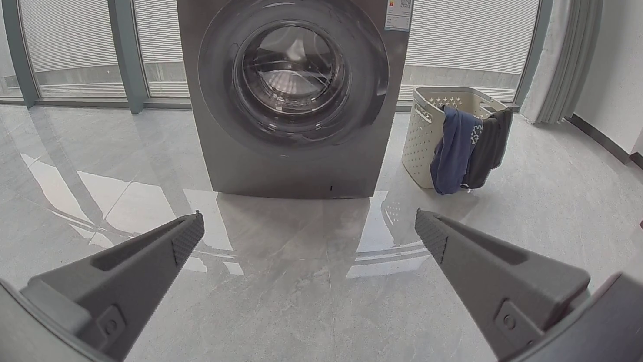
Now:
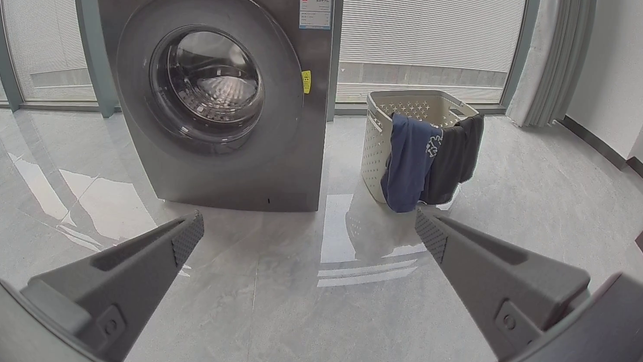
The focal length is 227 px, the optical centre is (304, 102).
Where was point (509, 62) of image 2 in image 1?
[522, 64]
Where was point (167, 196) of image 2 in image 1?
[224, 189]
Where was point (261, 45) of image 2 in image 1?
[349, 42]
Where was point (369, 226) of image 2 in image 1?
[418, 208]
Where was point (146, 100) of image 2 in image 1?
[224, 91]
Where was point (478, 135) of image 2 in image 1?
[508, 126]
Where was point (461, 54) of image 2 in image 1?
[481, 55]
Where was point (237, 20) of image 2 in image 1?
[331, 18]
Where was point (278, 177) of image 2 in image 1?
[344, 164]
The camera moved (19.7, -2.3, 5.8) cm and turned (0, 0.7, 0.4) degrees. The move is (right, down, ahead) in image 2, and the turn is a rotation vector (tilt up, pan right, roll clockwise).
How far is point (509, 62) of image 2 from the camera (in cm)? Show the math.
Match in image 1: (522, 64)
Lens distortion: too large to triangulate
Estimated depth: about 135.8 cm
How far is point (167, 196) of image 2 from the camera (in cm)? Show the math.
Match in image 1: (224, 189)
Lens distortion: too large to triangulate
Estimated depth: about 70.0 cm
